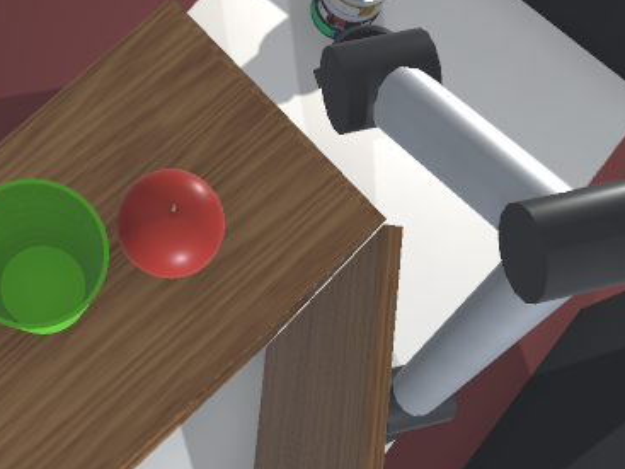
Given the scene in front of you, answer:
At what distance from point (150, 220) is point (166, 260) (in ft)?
0.089

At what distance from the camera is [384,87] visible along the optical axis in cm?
79.3

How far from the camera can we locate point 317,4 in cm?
138.0

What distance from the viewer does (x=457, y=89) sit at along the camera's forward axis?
143.1cm

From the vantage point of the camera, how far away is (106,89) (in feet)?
2.395

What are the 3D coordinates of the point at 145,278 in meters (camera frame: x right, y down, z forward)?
(-0.115, 0.030, 0.700)

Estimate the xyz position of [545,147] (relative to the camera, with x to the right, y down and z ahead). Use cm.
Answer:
(30.8, -11.3, 143.3)

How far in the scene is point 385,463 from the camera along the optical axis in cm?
199.6

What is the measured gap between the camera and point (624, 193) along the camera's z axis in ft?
2.263

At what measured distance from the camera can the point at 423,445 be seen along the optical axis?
2.019 metres

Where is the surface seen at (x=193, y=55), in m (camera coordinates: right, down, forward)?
(-0.086, -0.128, 0.749)

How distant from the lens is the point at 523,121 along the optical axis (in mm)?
1437

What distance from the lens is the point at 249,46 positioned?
54.78 inches
